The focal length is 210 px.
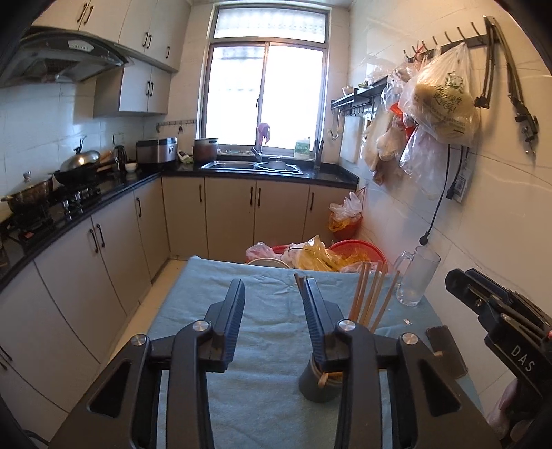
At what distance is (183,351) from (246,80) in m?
2.17

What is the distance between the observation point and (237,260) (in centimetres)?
169.9

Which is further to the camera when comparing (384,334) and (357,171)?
(357,171)

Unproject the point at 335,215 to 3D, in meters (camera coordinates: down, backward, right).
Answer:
(-0.095, -1.295, 0.382)

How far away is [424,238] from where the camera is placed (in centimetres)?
64.0

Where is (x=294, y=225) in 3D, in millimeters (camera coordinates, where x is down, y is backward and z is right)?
(-35, -1545, 144)

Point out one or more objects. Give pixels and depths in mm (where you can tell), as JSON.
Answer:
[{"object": "cup", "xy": [312, 385], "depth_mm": 243}, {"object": "dark phone", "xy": [445, 349]}]

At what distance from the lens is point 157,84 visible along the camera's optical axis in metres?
1.31

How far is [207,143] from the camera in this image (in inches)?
63.60

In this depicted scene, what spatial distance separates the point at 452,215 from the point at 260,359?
2.305 feet

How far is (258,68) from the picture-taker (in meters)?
1.59

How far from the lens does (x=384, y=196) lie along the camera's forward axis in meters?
1.01

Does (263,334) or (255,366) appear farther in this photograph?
(263,334)

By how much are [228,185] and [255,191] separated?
0.19 meters

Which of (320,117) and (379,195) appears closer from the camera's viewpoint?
(379,195)

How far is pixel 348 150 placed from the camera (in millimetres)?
1504

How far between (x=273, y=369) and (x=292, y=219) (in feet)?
4.13

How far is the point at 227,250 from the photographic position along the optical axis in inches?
65.17
